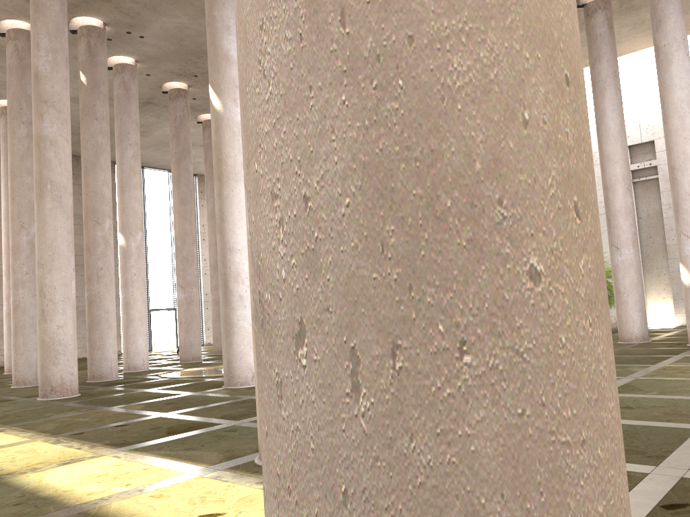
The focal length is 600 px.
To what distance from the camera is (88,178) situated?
17.0 meters

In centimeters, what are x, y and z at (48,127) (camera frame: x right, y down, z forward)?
(-672, -297, 1353)

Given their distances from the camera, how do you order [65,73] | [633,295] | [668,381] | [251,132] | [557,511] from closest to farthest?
1. [557,511]
2. [251,132]
3. [668,381]
4. [65,73]
5. [633,295]

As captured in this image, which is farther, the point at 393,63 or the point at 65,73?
the point at 65,73

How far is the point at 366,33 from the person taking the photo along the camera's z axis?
1074 mm

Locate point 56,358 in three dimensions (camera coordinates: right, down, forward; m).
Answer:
(-6.31, 2.19, 13.09)

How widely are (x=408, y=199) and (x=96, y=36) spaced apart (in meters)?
19.1

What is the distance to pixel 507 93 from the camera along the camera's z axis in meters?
1.07

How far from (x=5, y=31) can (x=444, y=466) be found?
814 inches

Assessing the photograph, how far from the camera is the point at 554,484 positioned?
1.02 metres

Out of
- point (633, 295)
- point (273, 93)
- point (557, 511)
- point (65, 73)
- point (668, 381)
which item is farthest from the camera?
point (633, 295)

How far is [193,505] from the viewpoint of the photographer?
4807 mm

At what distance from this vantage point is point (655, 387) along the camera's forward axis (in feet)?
29.8

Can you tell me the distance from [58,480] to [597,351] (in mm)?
6155

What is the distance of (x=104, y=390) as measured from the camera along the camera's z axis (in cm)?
1421

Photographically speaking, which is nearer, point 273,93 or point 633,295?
point 273,93

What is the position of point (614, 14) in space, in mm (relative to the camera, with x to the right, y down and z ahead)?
(8798, -7964, 19482)

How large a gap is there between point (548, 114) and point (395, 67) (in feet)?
0.99

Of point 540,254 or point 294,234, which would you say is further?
point 294,234

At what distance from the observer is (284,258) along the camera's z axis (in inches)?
45.5

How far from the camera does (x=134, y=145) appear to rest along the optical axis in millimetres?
20003

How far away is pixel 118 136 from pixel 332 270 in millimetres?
20682

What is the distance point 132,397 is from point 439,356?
494 inches
